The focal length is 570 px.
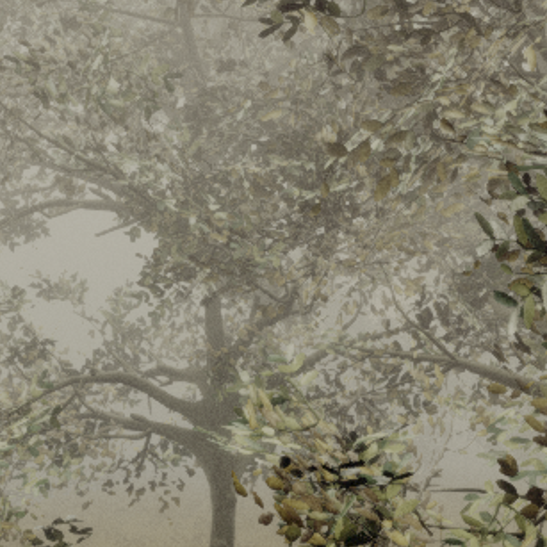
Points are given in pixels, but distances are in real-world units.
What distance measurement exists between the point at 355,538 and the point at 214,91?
21.0 ft

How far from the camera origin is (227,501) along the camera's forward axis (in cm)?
915

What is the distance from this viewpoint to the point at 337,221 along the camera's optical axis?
7.07 m

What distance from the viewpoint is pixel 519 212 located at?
13.8 ft

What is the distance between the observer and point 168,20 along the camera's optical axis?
8.48 m

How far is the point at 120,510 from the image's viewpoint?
943 inches

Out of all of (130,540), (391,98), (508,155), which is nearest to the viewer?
(508,155)

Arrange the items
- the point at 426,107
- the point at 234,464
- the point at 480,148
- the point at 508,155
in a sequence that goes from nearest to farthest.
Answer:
1. the point at 480,148
2. the point at 426,107
3. the point at 508,155
4. the point at 234,464

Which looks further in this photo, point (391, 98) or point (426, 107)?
point (391, 98)

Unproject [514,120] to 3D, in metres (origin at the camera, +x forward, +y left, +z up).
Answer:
(3.60, -1.38, 0.92)

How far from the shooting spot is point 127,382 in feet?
30.1

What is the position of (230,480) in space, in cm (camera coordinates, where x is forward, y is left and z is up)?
(943, 77, -336)

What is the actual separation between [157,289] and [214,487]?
11.2ft

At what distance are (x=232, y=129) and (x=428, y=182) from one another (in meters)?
4.53

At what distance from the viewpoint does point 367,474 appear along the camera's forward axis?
3770mm

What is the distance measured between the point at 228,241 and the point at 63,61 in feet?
11.7

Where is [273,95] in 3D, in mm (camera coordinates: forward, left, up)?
(5777, 40, 1815)

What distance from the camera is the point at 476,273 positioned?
8.57 m

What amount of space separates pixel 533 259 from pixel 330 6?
6.03 feet

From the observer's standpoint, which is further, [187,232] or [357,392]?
[357,392]

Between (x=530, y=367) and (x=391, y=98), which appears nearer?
(x=391, y=98)

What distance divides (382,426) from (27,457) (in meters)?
6.91
